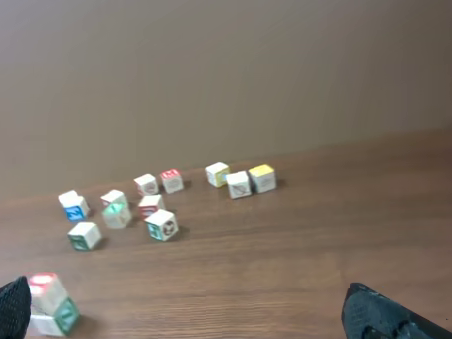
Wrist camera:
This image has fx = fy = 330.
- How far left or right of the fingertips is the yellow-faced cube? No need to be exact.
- Right 4 inches.
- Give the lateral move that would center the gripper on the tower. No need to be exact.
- Left 6 inches.
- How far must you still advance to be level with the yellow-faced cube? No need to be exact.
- Roughly 15 inches.
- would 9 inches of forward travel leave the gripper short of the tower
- No.
